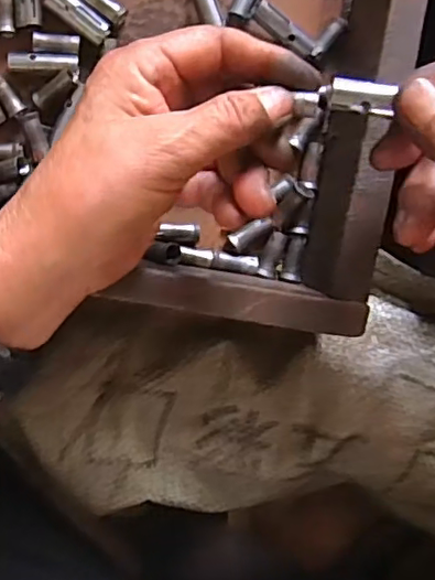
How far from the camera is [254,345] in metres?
0.363

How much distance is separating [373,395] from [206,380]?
8.6 centimetres

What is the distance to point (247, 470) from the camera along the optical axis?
1.211 ft

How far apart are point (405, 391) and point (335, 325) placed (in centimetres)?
7.7

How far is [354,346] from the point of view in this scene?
359 millimetres

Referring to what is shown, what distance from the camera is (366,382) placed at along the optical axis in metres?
0.355

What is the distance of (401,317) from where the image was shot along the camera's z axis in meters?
0.365

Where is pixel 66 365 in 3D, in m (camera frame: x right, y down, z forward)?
(-0.085, 0.041, 0.350)

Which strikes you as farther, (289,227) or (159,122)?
(289,227)

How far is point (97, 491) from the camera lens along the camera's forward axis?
1.185 feet

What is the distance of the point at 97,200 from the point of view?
21.8cm

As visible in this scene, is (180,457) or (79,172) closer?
(79,172)

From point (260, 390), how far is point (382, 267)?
97mm

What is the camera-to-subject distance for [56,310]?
24.9cm

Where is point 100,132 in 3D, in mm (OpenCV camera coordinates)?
(-43, -57, 221)

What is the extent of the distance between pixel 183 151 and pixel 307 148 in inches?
5.40

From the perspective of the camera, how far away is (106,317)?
0.356 m

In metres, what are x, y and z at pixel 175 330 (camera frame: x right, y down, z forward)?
(-0.025, 0.021, 0.361)

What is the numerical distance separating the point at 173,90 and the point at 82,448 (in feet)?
0.666

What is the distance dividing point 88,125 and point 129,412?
176 millimetres

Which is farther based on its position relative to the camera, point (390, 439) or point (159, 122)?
point (390, 439)
